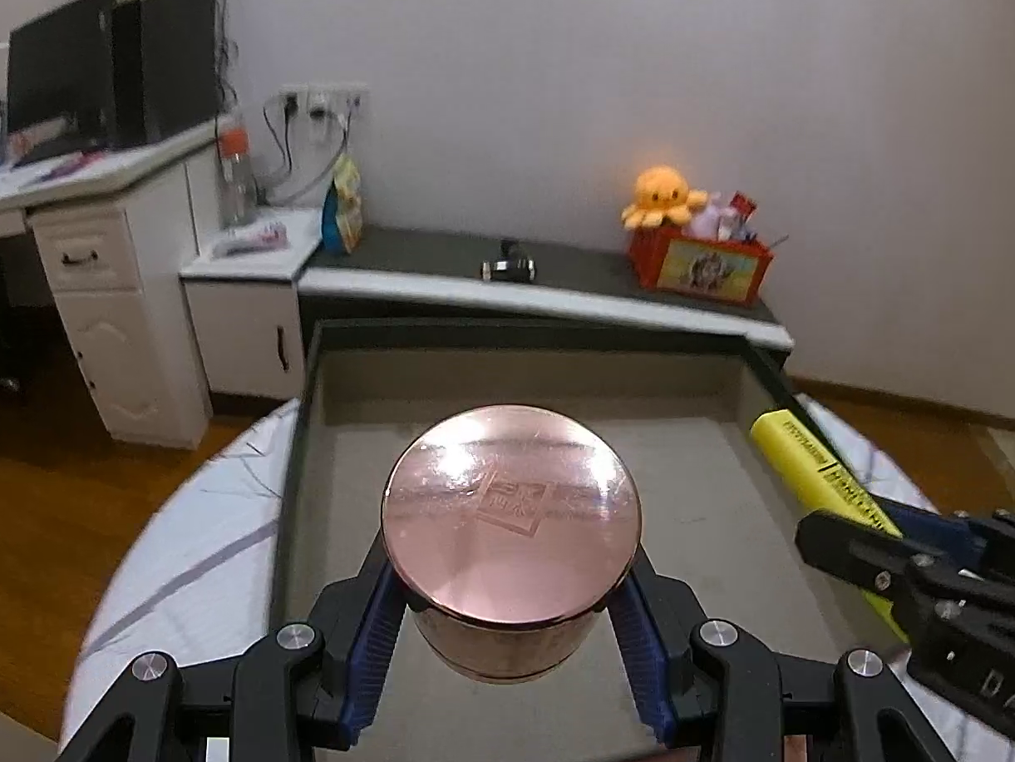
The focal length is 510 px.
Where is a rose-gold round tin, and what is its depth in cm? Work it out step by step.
Location: (510, 509)
Edges: (394, 468), (603, 600)
Apparent size = √((603 − 394)² + (600 − 468)²) = 247 px
Real size ≈ 4.4 cm
Distance from the camera = focal length × real size / apparent size = 510 × 4.4 / 247 = 9.1 cm
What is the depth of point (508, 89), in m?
1.091
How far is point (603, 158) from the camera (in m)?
1.202
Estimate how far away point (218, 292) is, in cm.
101.7
